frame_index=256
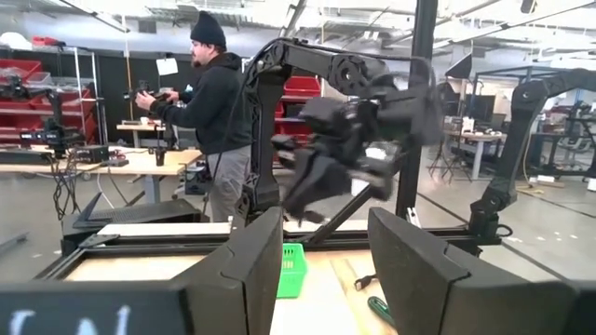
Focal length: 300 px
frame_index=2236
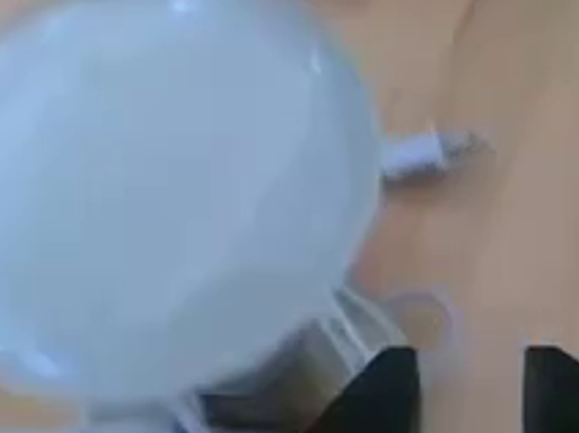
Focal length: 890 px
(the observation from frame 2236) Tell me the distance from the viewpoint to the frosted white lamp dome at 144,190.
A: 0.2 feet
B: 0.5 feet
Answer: B
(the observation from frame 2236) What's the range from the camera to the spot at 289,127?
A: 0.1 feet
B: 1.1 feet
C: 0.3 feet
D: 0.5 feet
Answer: D
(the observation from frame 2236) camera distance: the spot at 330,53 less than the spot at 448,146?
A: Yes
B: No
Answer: A
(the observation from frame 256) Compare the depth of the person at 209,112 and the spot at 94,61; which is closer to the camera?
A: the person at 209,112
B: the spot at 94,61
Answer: A
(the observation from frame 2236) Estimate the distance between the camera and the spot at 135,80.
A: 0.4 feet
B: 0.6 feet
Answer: B
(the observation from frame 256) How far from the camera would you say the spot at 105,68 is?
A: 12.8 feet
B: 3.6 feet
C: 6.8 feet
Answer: A
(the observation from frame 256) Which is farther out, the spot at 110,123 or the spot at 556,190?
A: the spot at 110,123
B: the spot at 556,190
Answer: B
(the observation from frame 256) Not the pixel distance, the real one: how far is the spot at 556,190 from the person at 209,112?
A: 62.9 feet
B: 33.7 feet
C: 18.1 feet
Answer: C
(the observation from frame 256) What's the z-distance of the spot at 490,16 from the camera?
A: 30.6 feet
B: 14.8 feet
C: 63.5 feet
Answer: B
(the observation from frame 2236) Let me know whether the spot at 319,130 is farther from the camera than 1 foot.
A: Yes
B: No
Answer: B
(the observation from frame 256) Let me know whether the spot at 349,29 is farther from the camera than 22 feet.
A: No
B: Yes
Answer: A
